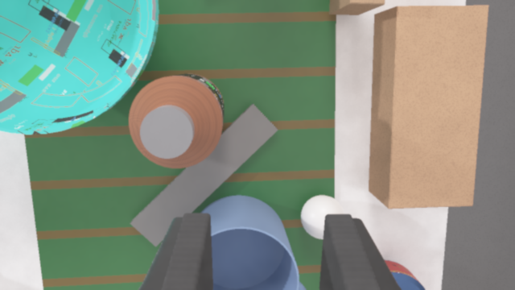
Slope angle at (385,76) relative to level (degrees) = 90 degrees
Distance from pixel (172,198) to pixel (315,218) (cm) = 13 cm
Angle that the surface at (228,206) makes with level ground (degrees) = 90 degrees
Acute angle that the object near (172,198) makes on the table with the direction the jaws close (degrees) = 44 degrees
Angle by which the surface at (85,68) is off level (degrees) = 37 degrees
